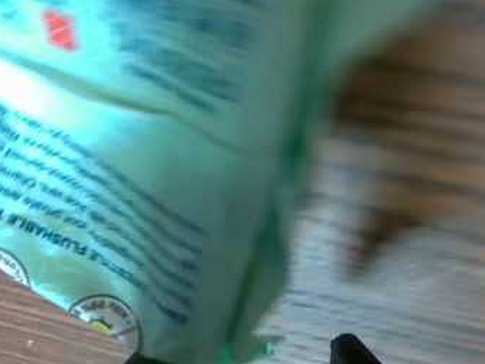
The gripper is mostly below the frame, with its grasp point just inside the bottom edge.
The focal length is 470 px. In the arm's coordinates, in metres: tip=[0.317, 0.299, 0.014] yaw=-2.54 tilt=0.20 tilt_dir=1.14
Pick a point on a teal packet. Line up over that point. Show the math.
Teal packet: at (74, 77)
Spot straight below the gripper: (280, 293)
Offset right in the picture ≈ -0.027 m
Offset up in the picture ≈ 0.058 m
Picture right, in the arm's axes = (cos(yaw), sin(yaw)) = (cos(-2.54), sin(-2.54)) = (-0.824, -0.566)
Picture up, in the arm's axes = (-sin(yaw), cos(yaw)) = (0.566, -0.824)
Move = offset right × picture right + offset up × picture up = -0.027 × (-0.824, -0.566) + 0.058 × (0.566, -0.824) = (0.055, -0.033) m
New position = tip + move = (0.317, 0.299) + (0.055, -0.033) = (0.372, 0.266) m
Length of the move = √(0.055² + (-0.033)²) = 0.064 m
Lined up before the move (within 0.02 m)? 0.064 ≥ 0.02, so no
